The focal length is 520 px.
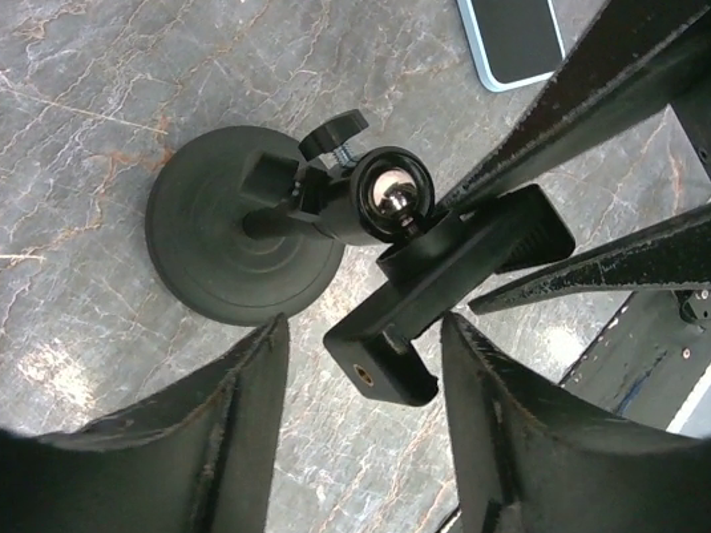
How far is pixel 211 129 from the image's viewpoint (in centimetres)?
29.4

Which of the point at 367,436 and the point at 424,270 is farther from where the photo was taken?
the point at 367,436

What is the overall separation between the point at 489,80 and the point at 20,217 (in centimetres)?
29.6

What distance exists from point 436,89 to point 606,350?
24.7 cm

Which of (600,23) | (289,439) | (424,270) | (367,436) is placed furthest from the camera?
(367,436)

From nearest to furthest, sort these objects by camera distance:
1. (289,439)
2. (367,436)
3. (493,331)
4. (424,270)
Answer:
(424,270)
(289,439)
(367,436)
(493,331)

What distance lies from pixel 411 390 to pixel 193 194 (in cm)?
19.7

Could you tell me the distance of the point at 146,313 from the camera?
281mm

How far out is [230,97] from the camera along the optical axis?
0.30m

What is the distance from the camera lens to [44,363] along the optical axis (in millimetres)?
263

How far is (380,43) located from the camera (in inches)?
13.15

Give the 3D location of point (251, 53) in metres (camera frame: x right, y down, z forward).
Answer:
(-0.060, -0.124, 0.302)

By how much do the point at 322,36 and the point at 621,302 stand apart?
12.28 inches

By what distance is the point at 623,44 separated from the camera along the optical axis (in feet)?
0.34

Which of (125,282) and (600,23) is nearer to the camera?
(600,23)

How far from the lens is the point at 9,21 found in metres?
0.26

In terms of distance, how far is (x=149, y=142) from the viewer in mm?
281

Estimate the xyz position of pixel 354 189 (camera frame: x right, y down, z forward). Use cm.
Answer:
(0.0, -2.1, 14.0)

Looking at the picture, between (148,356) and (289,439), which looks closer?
(148,356)

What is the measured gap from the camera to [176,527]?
0.06 m

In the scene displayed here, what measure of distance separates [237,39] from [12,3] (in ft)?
0.36

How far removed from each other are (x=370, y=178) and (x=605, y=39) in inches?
2.54

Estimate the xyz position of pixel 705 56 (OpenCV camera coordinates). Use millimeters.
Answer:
(74, -44, 106)
